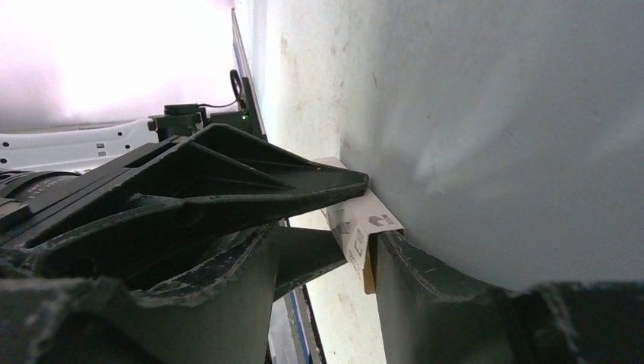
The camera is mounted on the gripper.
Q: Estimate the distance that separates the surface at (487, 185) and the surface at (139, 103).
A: ~87.6 centimeters
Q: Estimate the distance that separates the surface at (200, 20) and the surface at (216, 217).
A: ~69.5 centimeters
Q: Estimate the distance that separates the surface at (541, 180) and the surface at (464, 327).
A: ~4.2 centimeters
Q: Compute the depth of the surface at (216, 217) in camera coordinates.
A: ~11.5 centimeters
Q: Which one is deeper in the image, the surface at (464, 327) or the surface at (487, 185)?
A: the surface at (487, 185)
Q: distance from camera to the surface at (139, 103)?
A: ~78.6 centimeters
